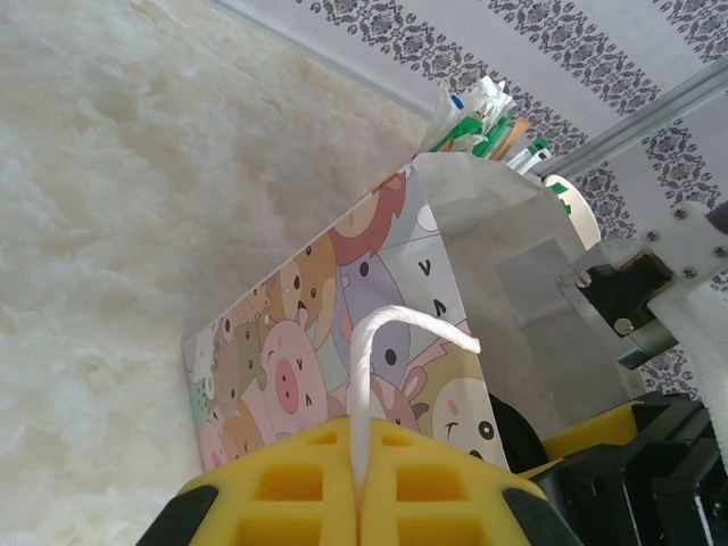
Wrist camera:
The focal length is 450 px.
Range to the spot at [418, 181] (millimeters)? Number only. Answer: 162
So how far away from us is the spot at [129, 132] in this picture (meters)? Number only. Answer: 0.404
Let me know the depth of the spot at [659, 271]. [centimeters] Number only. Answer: 13.2
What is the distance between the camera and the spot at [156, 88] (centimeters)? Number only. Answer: 44.1
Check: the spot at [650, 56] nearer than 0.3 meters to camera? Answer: No.
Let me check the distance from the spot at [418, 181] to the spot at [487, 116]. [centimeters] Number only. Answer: 20.1
